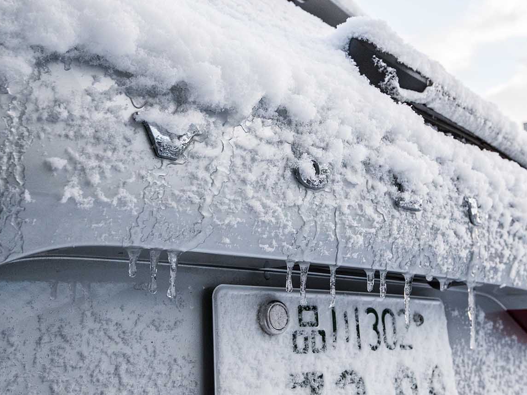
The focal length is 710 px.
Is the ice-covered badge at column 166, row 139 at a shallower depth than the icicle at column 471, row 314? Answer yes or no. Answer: yes
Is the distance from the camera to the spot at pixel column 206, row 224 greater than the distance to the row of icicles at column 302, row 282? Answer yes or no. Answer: no
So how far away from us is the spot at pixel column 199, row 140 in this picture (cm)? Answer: about 83.1 centimetres
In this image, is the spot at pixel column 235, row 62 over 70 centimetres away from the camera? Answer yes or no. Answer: yes
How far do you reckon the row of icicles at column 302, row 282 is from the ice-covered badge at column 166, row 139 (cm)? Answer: about 29.6 centimetres
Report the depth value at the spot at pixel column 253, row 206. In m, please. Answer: about 0.860 metres
